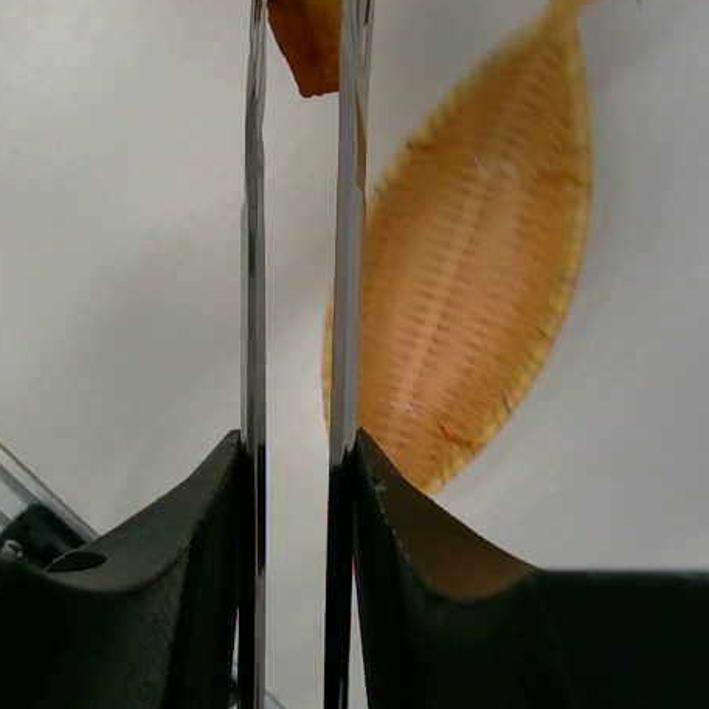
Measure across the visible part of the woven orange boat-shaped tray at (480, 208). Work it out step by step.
True span: about 19.6 cm
Edges: (446, 483), (496, 53)
Apparent span = sqrt((496 - 446)^2 + (483 - 53)^2) = 433 px
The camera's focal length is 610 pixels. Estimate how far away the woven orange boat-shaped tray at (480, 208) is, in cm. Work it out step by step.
Distance = focal length * true span / apparent span = 610 * 19.6 / 433 = 27.6 cm
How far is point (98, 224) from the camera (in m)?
0.334
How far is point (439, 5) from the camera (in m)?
0.274
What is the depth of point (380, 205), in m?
0.278
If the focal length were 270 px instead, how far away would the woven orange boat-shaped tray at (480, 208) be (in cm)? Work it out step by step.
Distance = focal length * true span / apparent span = 270 * 19.6 / 433 = 12.2 cm
